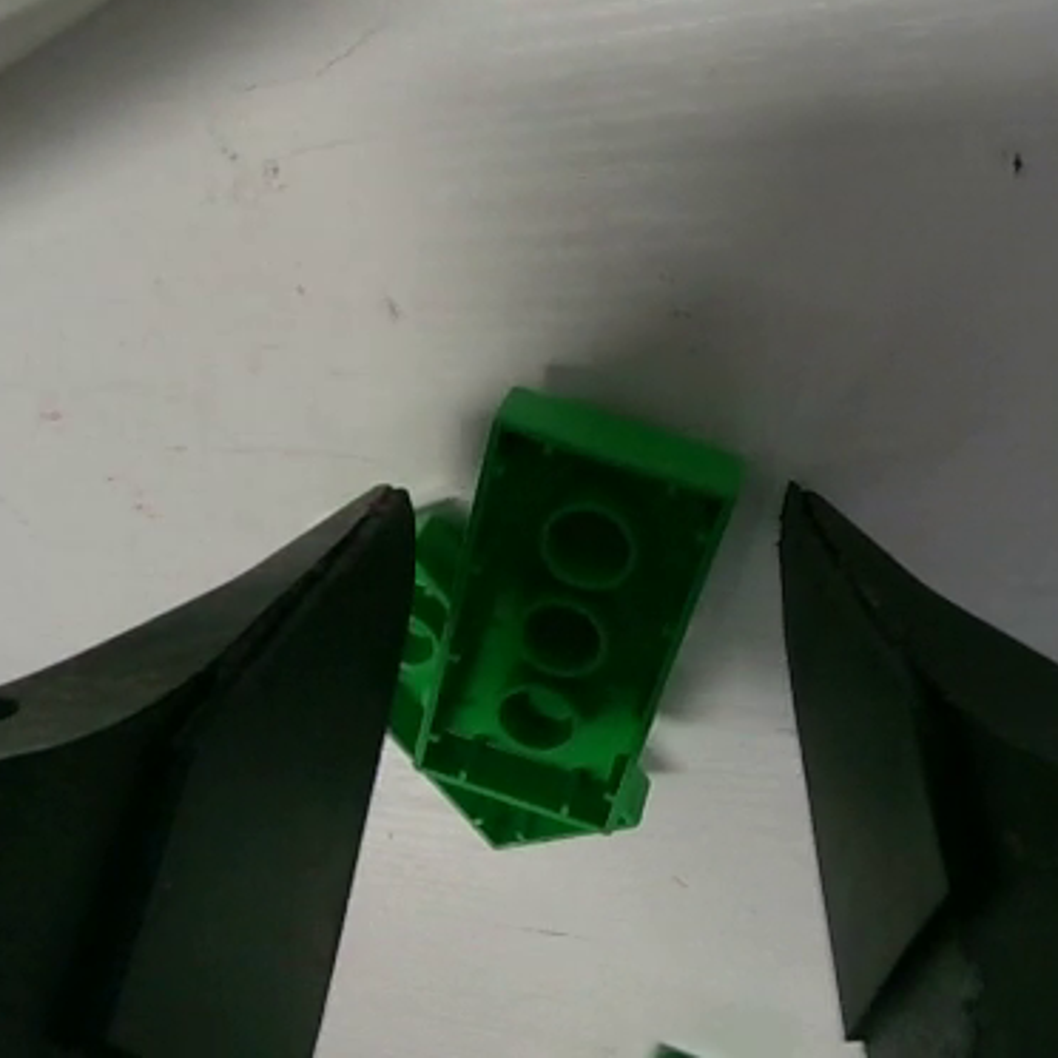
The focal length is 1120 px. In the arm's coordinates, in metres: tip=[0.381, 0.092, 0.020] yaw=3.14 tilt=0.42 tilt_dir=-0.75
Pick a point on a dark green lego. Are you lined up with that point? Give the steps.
Dark green lego: at (558, 601)
Spot straight below the gripper: (596, 516)
Error right in the image ≈ -0.003 m
Error up in the image ≈ -0.008 m
Image right, in the arm's axes = (cos(yaw), sin(yaw)) = (cos(3.14), sin(3.14)) = (-1.000, 0.002)
Image up, in the arm's axes = (-sin(yaw), cos(yaw)) = (-0.002, -1.000)
Move = error right × image right + error up × image up = -0.003 × (-1.000, 0.002) + (-0.008) × (-0.002, -1.000) = (0.003, 0.008) m
New position = tip + move = (0.381, 0.092) + (0.003, 0.008) = (0.384, 0.100) m
Length of the move = √(0.003² + 0.008²) = 0.009 m
Lined up (within 0.02 m)? 0.009 < 0.02, so yes
